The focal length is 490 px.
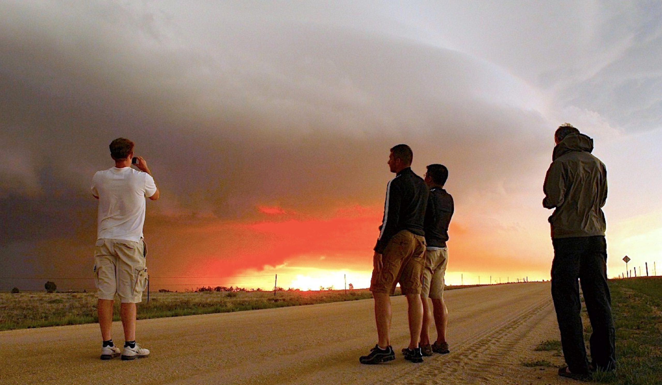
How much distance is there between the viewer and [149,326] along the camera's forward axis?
32.0 feet

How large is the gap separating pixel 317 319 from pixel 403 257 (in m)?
6.64

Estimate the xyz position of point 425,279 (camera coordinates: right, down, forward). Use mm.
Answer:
(1112, 1023, 5762)

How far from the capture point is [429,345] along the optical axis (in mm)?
5906

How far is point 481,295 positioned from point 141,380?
83.8ft

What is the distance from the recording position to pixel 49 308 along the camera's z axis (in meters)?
23.1

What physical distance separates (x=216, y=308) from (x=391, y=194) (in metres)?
14.9

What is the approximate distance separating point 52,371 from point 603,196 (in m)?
5.66

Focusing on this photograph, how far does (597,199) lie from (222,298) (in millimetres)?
30385

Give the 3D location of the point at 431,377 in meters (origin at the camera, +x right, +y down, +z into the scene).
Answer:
(0.93, 1.72, 4.56)

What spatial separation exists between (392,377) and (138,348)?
9.16 feet

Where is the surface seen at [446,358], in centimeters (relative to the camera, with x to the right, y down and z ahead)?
(134, 192, 566)

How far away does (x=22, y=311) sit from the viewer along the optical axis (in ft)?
72.0

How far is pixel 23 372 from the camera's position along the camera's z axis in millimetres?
4613

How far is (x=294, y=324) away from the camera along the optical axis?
1002 cm

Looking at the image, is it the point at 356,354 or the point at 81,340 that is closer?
the point at 356,354

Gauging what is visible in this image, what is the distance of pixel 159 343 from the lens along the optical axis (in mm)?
6762

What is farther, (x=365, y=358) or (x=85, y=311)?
(x=85, y=311)

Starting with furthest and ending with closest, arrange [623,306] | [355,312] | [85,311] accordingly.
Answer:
[85,311] → [623,306] → [355,312]

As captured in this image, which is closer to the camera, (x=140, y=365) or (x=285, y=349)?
(x=140, y=365)

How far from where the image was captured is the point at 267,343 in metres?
6.79

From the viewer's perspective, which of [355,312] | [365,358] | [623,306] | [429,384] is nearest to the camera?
[429,384]

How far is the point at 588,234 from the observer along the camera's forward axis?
15.5 ft
